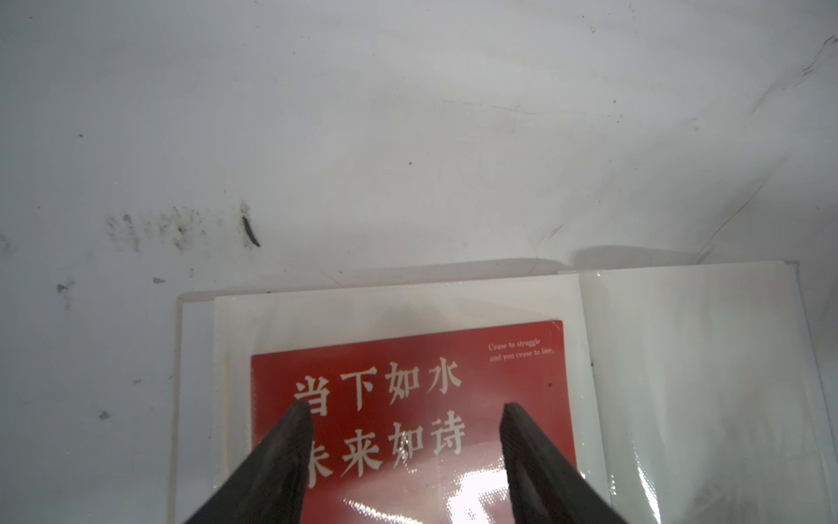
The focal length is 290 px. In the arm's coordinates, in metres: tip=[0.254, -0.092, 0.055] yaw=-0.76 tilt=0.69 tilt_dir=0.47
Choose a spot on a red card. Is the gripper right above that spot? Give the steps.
Red card: at (521, 377)
Where the gripper would land: (396, 396)
Offset right in the picture ~ 0.060 m
Offset up in the picture ~ 0.003 m
Picture right, in the arm's axes = (cos(yaw), sin(yaw)) = (cos(-0.76), sin(-0.76)) = (0.725, -0.689)
Picture up, in the arm's axes = (-sin(yaw), cos(yaw)) = (0.689, 0.725)
Move = offset right * picture right + offset up * picture up = 0.060 * (0.725, -0.689) + 0.003 * (0.689, 0.725) = (0.046, -0.039) m
Goal = tip + move = (0.254, -0.092) + (0.046, -0.039) = (0.300, -0.131) m
Distance to move = sqrt(0.046**2 + (-0.039)**2) = 0.060 m
Lined up (within 0.02 m)? 0.060 >= 0.02, so no
